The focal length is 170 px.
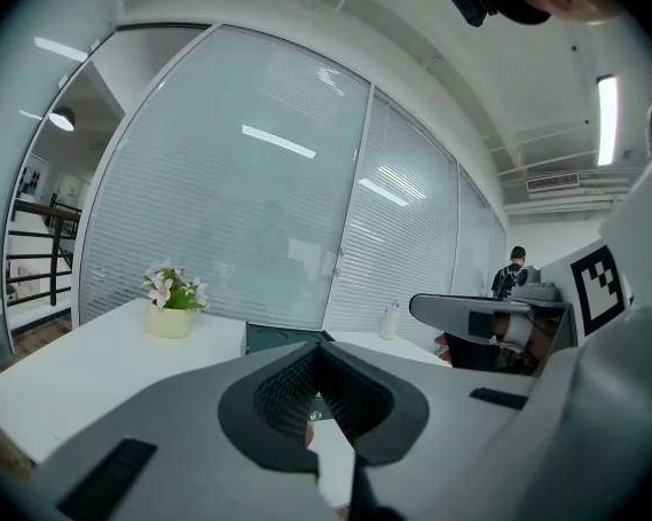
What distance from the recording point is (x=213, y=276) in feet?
1.958

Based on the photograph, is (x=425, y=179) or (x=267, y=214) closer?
(x=267, y=214)

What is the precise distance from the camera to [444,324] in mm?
124

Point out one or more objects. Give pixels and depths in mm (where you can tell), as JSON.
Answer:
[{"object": "box", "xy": [284, 333], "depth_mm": 462}, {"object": "person", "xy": [512, 278]}]

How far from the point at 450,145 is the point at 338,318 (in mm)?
1995

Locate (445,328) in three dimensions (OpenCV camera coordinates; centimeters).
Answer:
(9.9, 5.7, 12.3)

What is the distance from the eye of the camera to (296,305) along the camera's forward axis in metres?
0.736

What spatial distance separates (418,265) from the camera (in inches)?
42.19

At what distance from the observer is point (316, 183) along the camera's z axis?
0.752 metres

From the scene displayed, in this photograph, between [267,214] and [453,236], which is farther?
[453,236]

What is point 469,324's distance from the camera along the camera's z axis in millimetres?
108

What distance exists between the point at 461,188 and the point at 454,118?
42.28 inches

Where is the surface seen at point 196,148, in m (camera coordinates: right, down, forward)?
(-0.526, -0.456, 0.527)

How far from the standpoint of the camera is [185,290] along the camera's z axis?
1.167 ft

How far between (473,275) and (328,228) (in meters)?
1.773

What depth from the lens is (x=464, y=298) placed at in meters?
0.118

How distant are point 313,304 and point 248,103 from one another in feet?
3.255

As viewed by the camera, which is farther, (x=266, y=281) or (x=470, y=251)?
(x=470, y=251)
